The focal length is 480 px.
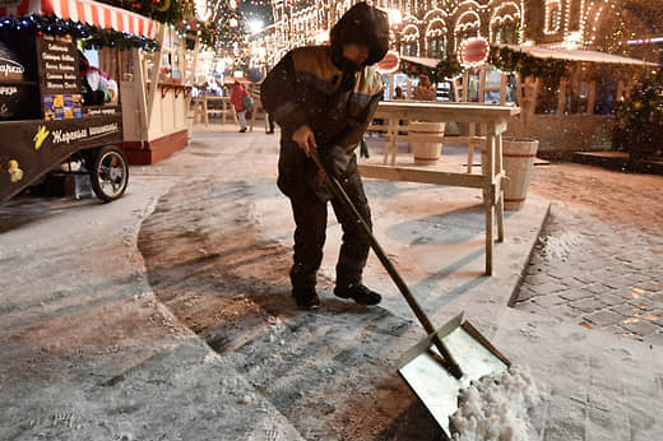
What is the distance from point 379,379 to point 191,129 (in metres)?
16.2

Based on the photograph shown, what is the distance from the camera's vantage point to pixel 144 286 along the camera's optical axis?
3741 millimetres

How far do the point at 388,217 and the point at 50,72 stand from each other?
159 inches

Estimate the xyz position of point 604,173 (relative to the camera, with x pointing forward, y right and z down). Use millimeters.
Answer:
(10103, 6161, -1036)

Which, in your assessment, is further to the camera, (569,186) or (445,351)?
(569,186)

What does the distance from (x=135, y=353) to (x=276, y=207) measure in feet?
11.8

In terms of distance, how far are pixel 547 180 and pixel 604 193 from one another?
4.50 feet

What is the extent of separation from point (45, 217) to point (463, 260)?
15.2 feet

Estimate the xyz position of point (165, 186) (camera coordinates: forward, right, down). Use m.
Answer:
(7.65, -2.49, -0.55)

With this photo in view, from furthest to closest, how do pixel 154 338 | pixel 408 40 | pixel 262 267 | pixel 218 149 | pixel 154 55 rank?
pixel 408 40 > pixel 218 149 > pixel 154 55 > pixel 262 267 > pixel 154 338

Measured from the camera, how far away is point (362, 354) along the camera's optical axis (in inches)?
107

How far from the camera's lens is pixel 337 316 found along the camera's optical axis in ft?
10.5

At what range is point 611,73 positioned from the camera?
15.3 m

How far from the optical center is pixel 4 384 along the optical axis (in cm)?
254

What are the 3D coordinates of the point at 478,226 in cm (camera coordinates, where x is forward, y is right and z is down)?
(527, 167, 6)

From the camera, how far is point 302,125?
9.62 feet

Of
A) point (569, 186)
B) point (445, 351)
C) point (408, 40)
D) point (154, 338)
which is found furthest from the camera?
point (408, 40)

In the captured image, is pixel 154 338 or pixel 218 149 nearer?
pixel 154 338

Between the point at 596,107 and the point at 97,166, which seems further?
the point at 596,107

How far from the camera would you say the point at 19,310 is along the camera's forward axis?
11.1ft

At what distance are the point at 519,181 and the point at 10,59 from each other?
586 centimetres

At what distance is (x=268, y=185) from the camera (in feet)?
25.3

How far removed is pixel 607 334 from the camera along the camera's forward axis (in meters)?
2.94
